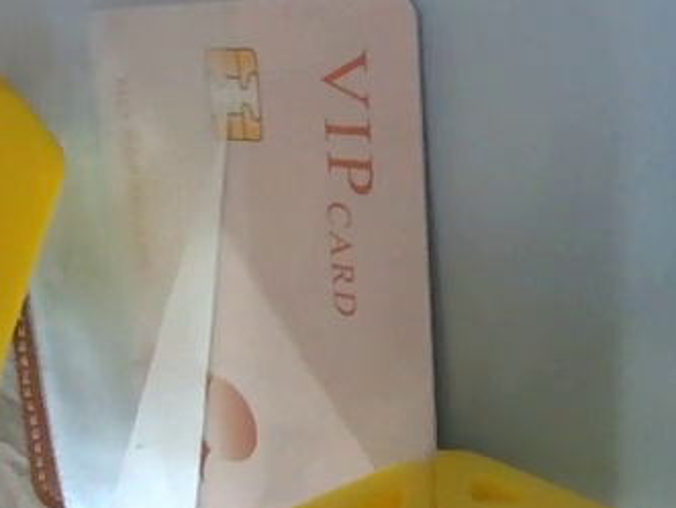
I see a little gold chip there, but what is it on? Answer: The gold chip is on a pinkish VIP card.
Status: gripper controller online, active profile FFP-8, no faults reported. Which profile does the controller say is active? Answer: Profile FFP-8
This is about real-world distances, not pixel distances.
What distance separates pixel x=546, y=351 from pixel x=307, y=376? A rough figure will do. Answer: The distance of pixel x=546, y=351 from pixel x=307, y=376 is about 0.03 m.
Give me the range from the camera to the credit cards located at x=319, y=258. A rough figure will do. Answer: From the viewpoint of this photo, the credit cards located at x=319, y=258 are 0.10 m away.
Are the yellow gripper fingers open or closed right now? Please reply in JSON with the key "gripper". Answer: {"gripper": "open"}
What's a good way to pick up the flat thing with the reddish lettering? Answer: Gently, by its edges, without bending it.
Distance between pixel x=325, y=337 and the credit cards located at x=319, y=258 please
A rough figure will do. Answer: Going straight from pixel x=325, y=337 to the credit cards located at x=319, y=258 covers 0.01 m.
